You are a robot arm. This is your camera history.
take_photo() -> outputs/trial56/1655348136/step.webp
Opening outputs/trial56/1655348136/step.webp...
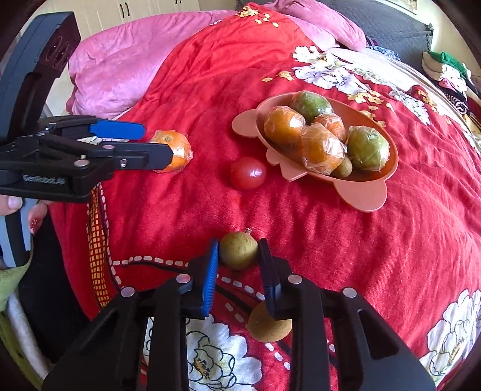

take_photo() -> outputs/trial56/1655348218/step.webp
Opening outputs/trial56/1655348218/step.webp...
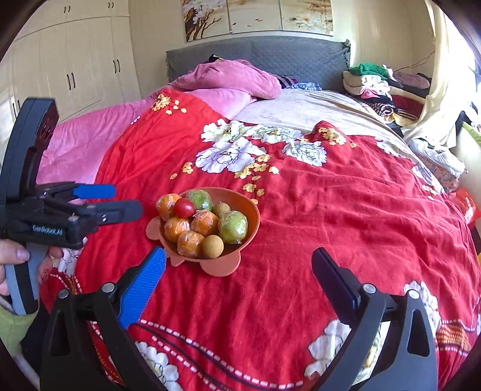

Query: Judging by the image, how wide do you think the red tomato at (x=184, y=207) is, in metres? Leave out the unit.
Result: 0.032
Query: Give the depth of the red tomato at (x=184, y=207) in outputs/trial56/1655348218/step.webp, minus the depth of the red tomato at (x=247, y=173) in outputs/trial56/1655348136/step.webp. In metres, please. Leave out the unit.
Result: 0.107
